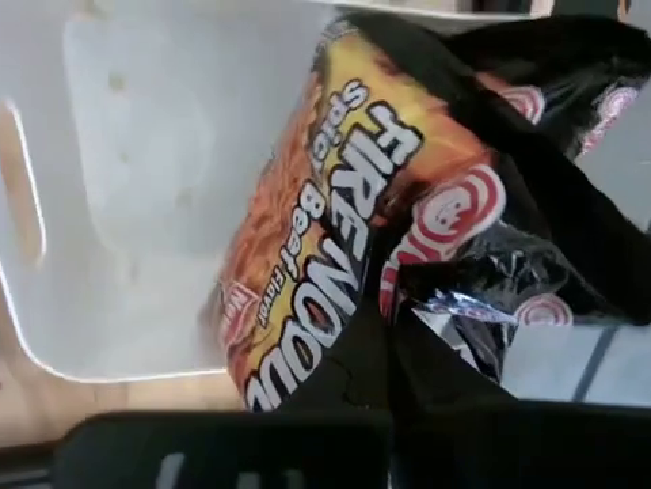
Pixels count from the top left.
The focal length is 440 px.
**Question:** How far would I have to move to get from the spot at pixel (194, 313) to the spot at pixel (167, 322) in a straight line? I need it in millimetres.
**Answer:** Roughly 13mm.

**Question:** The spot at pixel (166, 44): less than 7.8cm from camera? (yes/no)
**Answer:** No.

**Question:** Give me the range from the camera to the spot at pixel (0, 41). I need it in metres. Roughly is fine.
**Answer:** Roughly 0.17m.

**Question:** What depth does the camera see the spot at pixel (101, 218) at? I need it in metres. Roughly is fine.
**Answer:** Roughly 0.22m.

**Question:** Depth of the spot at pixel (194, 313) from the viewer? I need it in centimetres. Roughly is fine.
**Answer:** Roughly 21cm.

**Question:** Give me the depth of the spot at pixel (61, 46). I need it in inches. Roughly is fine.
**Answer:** Roughly 7in.

